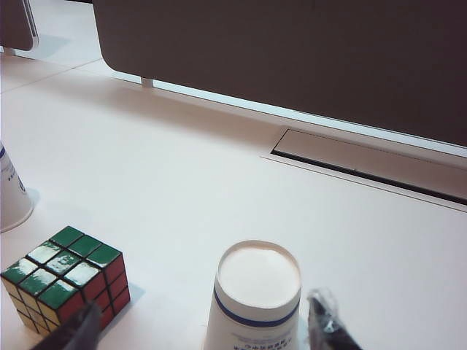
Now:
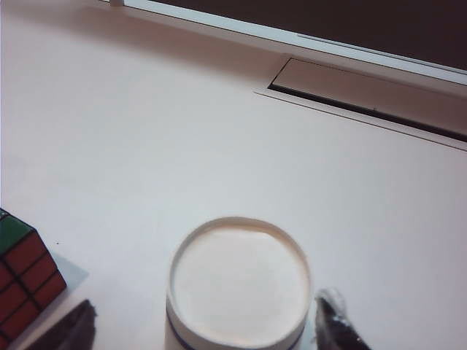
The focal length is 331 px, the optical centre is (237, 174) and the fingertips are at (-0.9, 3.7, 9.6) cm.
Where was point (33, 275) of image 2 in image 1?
[115, 286]
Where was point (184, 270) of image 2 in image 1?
[226, 271]
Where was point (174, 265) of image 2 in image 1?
[220, 267]
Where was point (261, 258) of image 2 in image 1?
[271, 264]
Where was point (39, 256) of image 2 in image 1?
[120, 273]
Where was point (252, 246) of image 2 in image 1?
[265, 258]
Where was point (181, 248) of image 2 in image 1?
[222, 258]
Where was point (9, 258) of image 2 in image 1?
[106, 271]
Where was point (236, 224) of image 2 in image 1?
[255, 245]
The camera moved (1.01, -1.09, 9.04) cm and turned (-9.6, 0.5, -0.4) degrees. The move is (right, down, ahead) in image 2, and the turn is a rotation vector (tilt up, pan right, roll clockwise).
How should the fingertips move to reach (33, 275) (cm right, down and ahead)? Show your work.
In image 1: (115, 286)
Lens distortion: small
With the camera's turn undone = (115, 286) rotated by (9.6, -0.5, 0.4) degrees = (116, 226)
Parallax in x = 116 - 33 = 83 px
Pixels from centre = 116 - 237 = -121 px
Depth = (focal length * move right - pixels from centre * move ahead) / parallax = (331 * 1.01 - (-121) * 9.04) / 83 = (334.31 - (-1093.84)) / 83 = 1428.15 / 83 = 17.2 cm
Right of the camera = (x - centre x) * depth / focal length = (33 - 237) * 17.2 / 331 = -10.6 cm
Down from the camera = (y - centre y) * depth / focal length = (275 - 174) * 17.2 / 331 = 5.2 cm
From the fingertips = (right, down, depth) - fingertips = (-10.6, 5.2, 17.2) - (-0.9, 3.7, 9.6) = (-9.7, 1.5, 7.6) cm
Between the fingers? no
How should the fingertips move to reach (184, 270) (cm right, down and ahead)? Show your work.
In image 1: (226, 271)
Lens distortion: small
With the camera's turn undone = (226, 271) rotated by (9.6, -0.5, 0.4) degrees = (223, 213)
Parallax in y = 213 - 270 = -57 px
Pixels from centre = 213 - 174 = 39 px
Depth = (focal length * move down - pixels from centre * move ahead) / parallax = (331 * (-1.09) - 39 * 9.04) / (-57) = (-360.79 - 352.56) / (-57) = -713.35 / (-57) = 12.5 cm
Right of the camera = (x - centre x) * depth / focal length = (184 - 237) * 12.5 / 331 = -2.0 cm
Down from the camera = (y - centre y) * depth / focal length = (270 - 174) * 12.5 / 331 = 3.6 cm
From the fingertips = (right, down, depth) - fingertips = (-2.0, 3.6, 12.5) - (-0.9, 3.7, 9.6) = (-1.1, -0.1, 2.9) cm
Between the fingers? no
